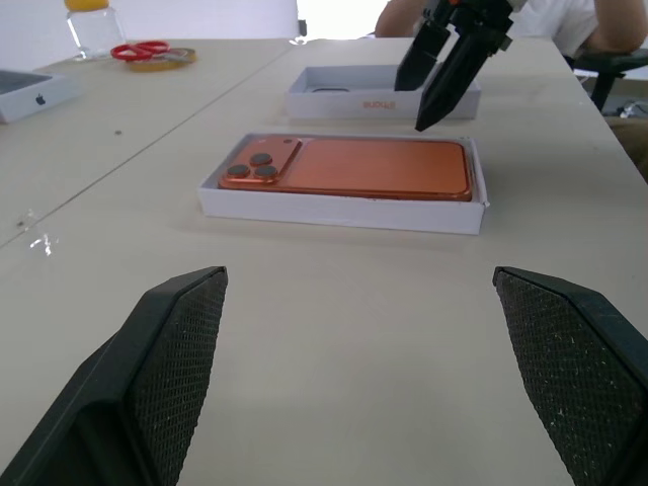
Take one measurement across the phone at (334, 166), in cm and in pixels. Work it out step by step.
Physical span ~ 15.6 cm
Edge pixels: (230, 162), (470, 172)
Span in the image = sqrt((470 - 230)**2 + (172 - 162)**2) = 240 px
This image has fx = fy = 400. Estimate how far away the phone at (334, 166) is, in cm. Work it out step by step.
Distance from the camera = focal length * physical span / span in the image = 400 * 15.6 / 240 = 26.0 cm
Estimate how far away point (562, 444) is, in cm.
7.4
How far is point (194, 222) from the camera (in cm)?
25.9
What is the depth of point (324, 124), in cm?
37.2
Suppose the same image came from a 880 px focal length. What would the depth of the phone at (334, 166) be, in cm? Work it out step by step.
Distance from the camera = focal length * physical span / span in the image = 880 * 15.6 / 240 = 57.2 cm
